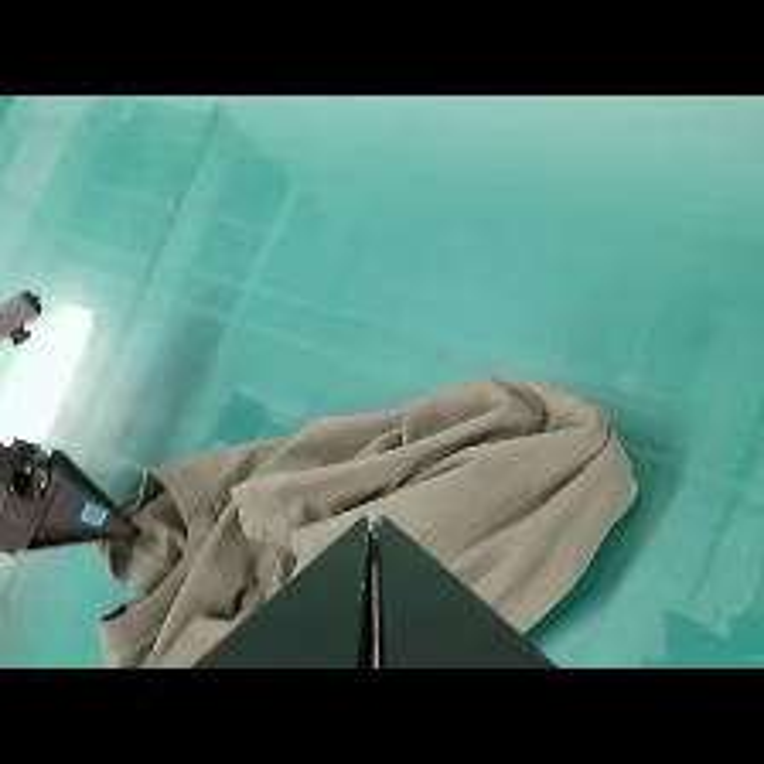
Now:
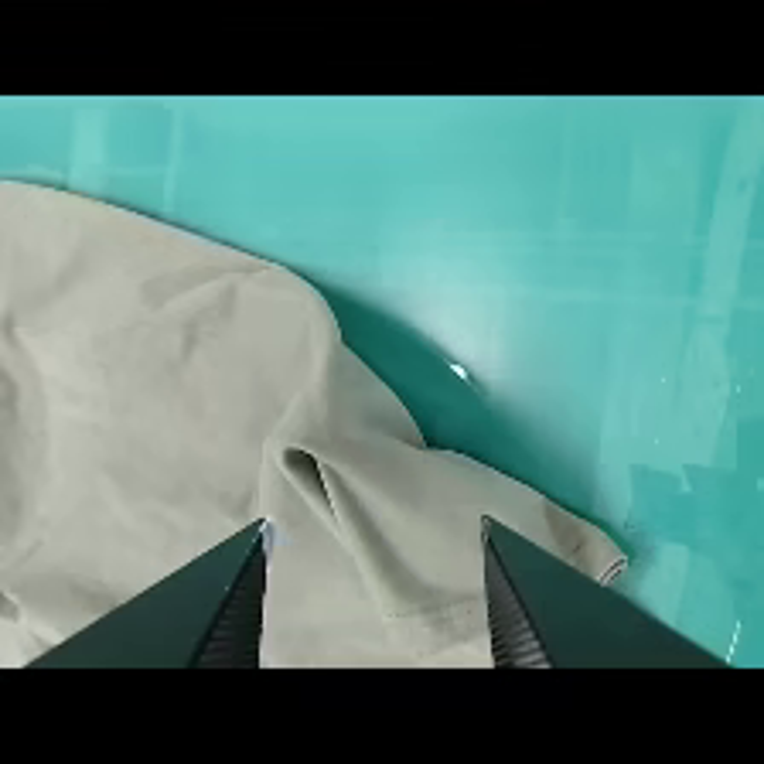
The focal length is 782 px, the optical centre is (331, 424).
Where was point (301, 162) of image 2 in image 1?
[537, 306]
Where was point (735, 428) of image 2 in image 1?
out of view
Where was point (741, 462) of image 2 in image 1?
out of view
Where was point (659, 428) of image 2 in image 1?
out of view
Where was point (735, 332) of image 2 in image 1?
out of view
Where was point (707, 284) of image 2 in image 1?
out of view
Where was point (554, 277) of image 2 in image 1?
[755, 473]
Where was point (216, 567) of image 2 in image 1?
on the gripper
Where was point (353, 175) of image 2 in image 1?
[583, 331]
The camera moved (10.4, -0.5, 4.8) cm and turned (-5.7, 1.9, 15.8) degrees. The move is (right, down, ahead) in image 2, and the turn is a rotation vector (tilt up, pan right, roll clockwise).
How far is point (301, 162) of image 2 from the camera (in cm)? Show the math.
Same point in image 1: (537, 306)
Lens distortion: small
Without the rotation = (537, 306) rotated by (5.7, -1.9, -15.8) degrees = (463, 178)
Disparity in x = 463 − 301 = 162 px
Pixels from centre = 463 − 331 = 132 px
Depth = (focal length × move right − pixels from centre × move ahead) ÷ disparity = (782 × 10.4 − 132 × 4.8) ÷ 162 = (8132.8 − 633.6) ÷ 162 = 7499.2 ÷ 162 = 46.3 cm
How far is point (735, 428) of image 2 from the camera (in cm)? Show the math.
Same point in image 1: out of view, so can't triangulate
Depth ≈ 36.6 cm
